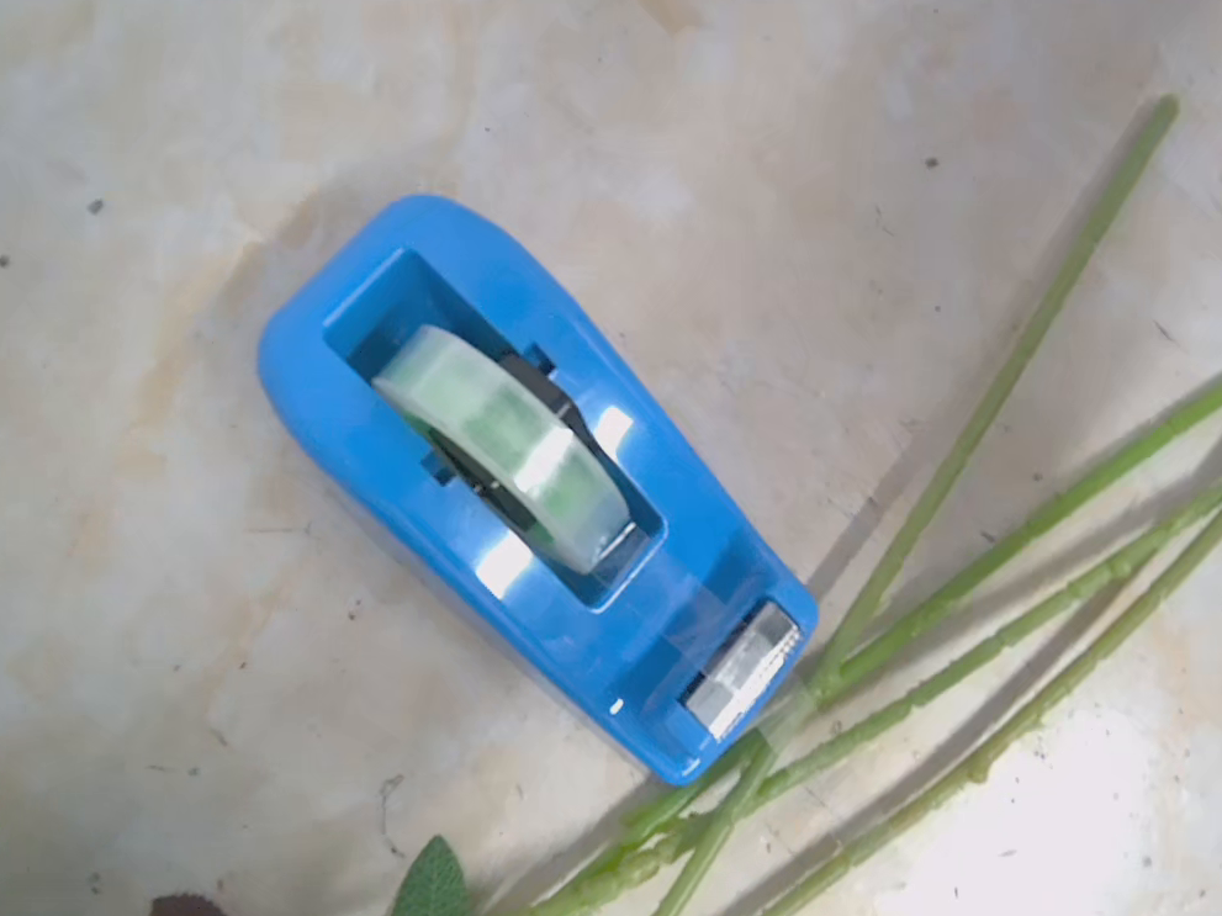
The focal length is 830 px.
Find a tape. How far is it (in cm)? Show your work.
Location: (444, 386)
Opposite edges: (406, 343), (610, 545)
Apparent span = √((610 - 406)² + (545 - 343)²) = 287 px
True span ≈ 4.8 cm
Depth = focal length × true span / apparent span = 830 × 4.8 / 287 = 13.9 cm
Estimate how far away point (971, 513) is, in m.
0.204
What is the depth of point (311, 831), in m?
0.174
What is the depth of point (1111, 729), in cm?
20.2
